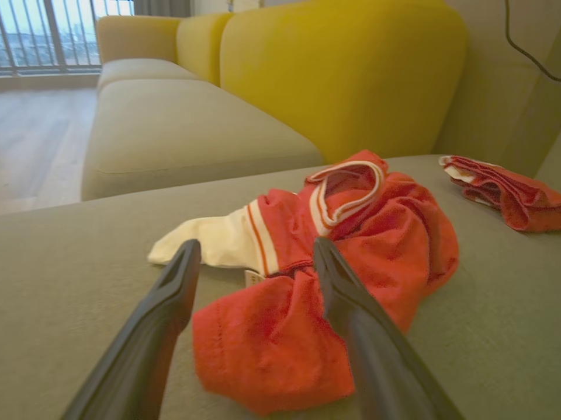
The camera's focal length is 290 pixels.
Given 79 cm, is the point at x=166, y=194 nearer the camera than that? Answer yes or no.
Yes.
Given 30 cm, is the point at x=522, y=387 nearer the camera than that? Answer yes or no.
Yes.
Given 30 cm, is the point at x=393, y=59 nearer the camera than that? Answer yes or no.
No.
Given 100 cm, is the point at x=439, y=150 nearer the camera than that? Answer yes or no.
Yes.
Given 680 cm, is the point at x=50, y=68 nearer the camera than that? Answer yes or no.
Yes.
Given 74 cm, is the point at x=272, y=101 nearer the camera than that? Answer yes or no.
No.
